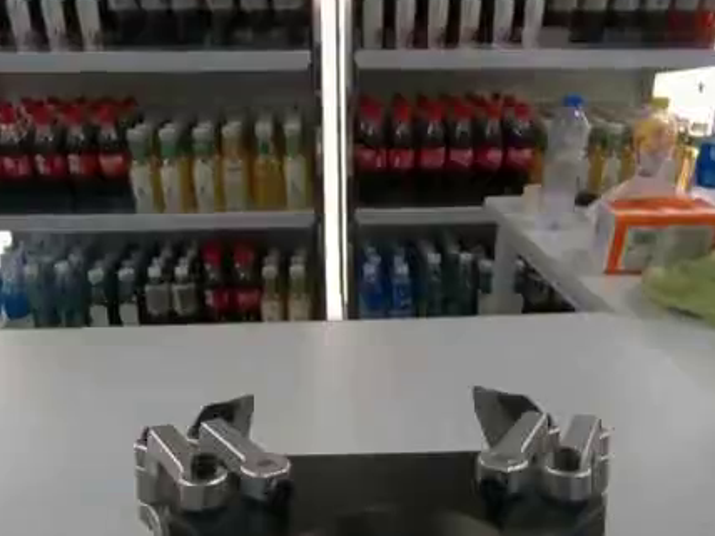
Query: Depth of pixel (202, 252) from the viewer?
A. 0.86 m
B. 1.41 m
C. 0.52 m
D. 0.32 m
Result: B
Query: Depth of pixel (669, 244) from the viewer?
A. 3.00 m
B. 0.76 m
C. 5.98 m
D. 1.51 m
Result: B
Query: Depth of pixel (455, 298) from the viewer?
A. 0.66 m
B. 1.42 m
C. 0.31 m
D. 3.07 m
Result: B
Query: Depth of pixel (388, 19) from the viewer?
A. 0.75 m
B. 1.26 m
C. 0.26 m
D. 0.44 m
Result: B
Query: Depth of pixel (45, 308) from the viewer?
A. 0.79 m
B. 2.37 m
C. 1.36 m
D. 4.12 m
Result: C
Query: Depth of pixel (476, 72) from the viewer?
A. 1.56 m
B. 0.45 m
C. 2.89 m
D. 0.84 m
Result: A
